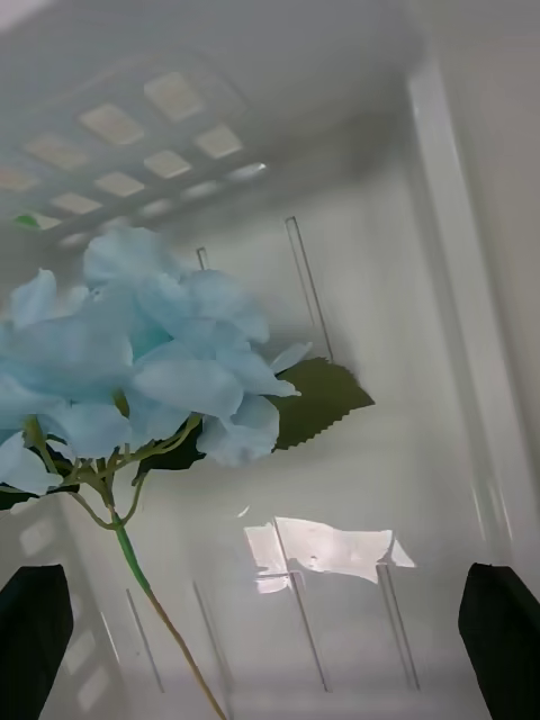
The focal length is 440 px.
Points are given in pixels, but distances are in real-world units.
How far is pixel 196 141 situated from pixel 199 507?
19.0cm

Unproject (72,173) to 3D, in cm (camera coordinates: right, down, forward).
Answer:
(-8.0, -7.7, 18.0)

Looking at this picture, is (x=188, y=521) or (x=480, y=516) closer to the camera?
(x=480, y=516)

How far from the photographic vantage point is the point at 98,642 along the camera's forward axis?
0.277 m

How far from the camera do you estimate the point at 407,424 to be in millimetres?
215

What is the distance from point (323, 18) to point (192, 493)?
22.5 cm

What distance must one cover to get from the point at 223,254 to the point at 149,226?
0.044 metres

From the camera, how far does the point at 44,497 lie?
269 millimetres

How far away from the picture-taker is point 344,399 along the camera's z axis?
0.713 feet

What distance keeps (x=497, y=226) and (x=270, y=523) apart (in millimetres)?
187

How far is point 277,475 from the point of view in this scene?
0.237 m

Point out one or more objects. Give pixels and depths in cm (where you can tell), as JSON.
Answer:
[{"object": "blue flower", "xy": [147, 350]}, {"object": "box floor", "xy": [372, 473], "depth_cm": 22.4}]

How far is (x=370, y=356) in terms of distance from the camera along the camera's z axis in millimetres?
214

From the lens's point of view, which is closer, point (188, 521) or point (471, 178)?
point (471, 178)

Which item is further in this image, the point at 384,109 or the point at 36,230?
the point at 36,230

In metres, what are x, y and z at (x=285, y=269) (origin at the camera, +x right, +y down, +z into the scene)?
(0.009, -0.045, 0.218)

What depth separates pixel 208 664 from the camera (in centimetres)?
27.0

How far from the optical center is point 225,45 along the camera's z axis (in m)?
0.134
